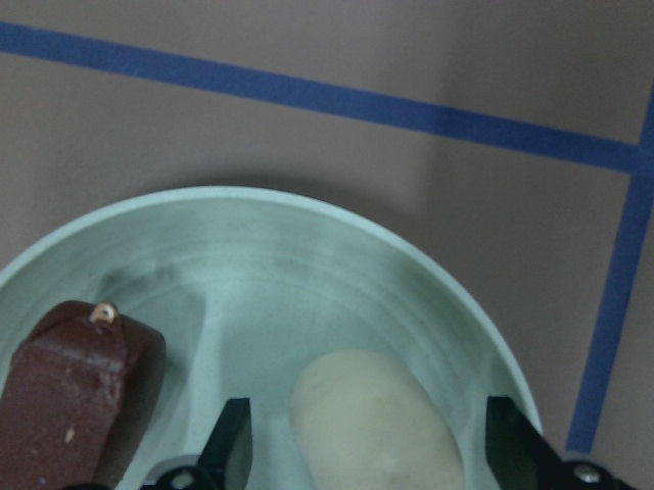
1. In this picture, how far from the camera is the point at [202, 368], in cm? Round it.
16cm.
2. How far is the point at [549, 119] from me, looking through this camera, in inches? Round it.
6in.
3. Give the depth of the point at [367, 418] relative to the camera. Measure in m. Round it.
0.14m.
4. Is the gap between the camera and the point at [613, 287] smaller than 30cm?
Yes.
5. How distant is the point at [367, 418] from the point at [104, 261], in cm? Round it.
10cm.
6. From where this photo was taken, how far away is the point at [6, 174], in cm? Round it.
16cm.
